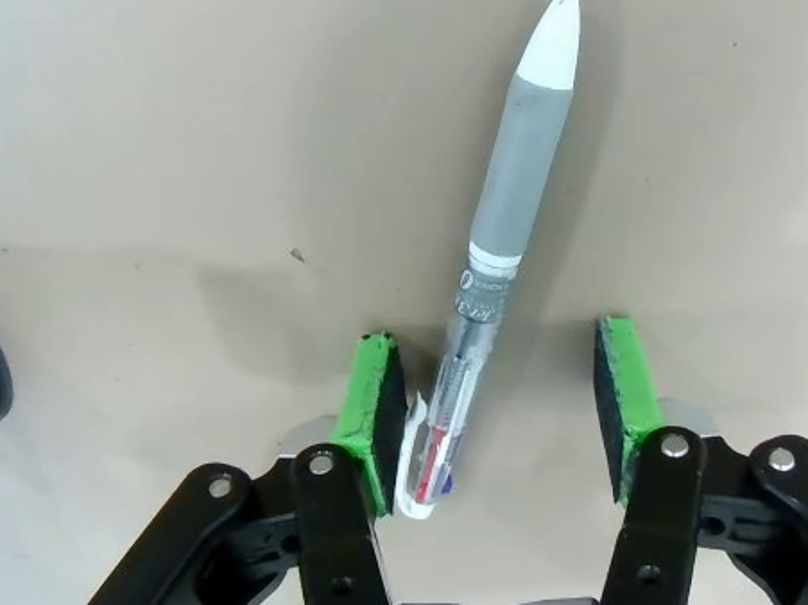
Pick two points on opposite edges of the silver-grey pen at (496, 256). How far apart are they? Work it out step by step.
Physical size ≈ 1.1 cm
Opposite edges: (468, 248), (519, 263)
Size in the image = √((519 - 468)² + (263 - 248)²) = 53 px
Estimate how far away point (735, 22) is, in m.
0.11
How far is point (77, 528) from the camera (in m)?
0.20
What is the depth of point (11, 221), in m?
0.14
